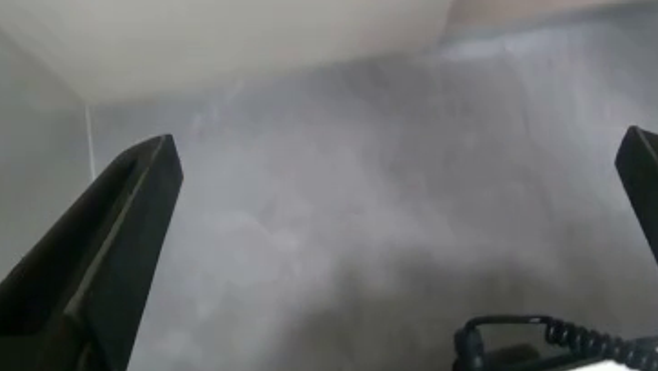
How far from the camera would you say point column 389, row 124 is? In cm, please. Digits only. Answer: 76.5
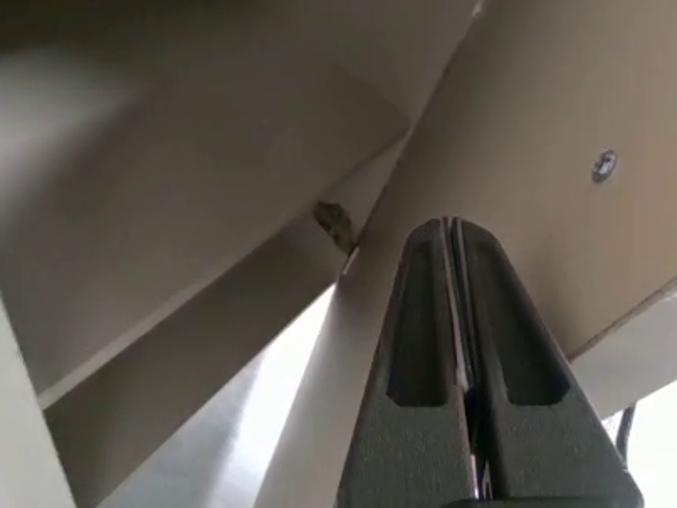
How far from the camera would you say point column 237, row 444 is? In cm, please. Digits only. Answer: 72.0
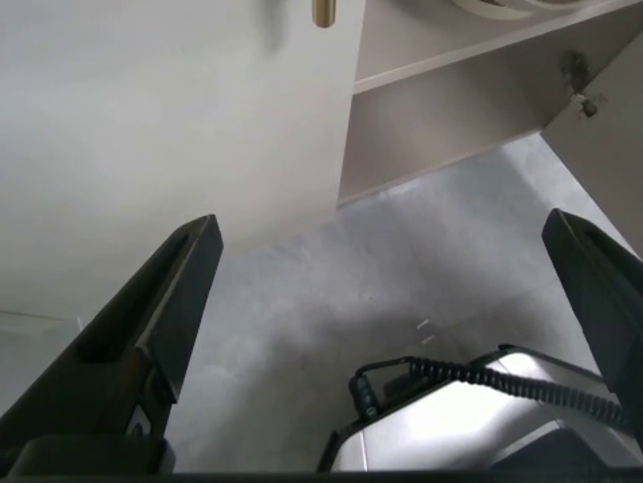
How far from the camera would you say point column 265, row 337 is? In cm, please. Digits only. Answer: 72.2
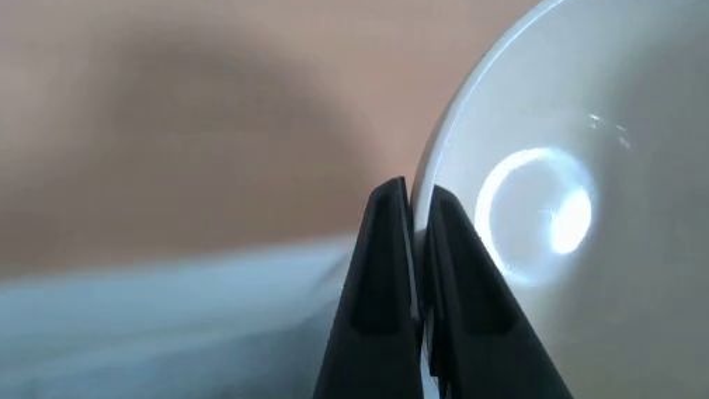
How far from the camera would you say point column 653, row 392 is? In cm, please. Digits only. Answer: 14.3
